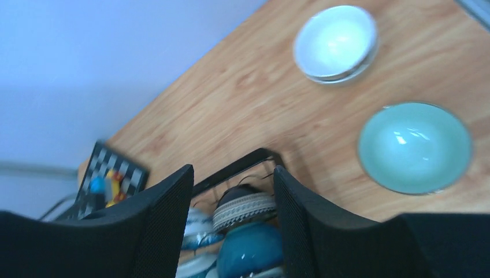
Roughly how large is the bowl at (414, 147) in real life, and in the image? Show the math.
Real size ≈ 11.5 cm
Edge pixels: (414, 102), (414, 194)
Size in the image = 194 - 102 = 92 px
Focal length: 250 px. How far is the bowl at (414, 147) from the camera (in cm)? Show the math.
Distance = focal length * real size / size in the image = 250 * 11.5 / 92 = 31.2 cm
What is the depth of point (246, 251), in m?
0.337
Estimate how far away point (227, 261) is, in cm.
34.8
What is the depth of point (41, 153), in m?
0.810
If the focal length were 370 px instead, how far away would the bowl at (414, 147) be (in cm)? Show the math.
Distance = focal length * real size / size in the image = 370 * 11.5 / 92 = 46.2 cm
